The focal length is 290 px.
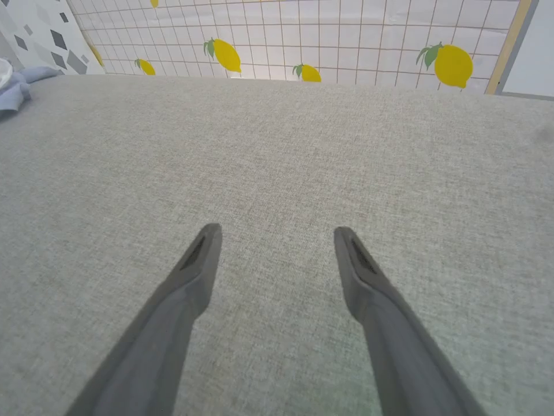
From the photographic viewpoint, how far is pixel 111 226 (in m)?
0.15

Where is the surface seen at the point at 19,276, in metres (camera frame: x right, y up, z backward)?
(-0.133, -0.035, -0.138)

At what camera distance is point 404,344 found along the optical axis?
0.228ft

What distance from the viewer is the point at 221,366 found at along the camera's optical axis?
0.10 meters

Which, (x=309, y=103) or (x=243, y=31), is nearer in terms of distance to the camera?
(x=309, y=103)

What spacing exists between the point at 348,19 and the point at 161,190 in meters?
0.69

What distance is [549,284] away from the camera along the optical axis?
0.11 meters

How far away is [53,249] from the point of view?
0.482 feet

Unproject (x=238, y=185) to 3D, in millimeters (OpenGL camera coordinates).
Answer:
(-23, 14, -169)

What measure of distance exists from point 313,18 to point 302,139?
63.6 cm

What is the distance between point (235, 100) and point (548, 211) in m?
0.23

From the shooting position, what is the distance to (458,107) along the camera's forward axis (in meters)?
0.22

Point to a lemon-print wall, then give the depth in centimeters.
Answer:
[452,64], 64.1 centimeters

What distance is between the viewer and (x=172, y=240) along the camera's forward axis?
0.474 feet

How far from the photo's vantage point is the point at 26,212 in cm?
17.0

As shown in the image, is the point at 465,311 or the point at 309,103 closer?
the point at 465,311

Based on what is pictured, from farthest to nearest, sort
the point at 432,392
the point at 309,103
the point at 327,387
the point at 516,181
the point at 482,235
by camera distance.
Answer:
1. the point at 309,103
2. the point at 516,181
3. the point at 482,235
4. the point at 327,387
5. the point at 432,392

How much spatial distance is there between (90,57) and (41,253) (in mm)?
1215
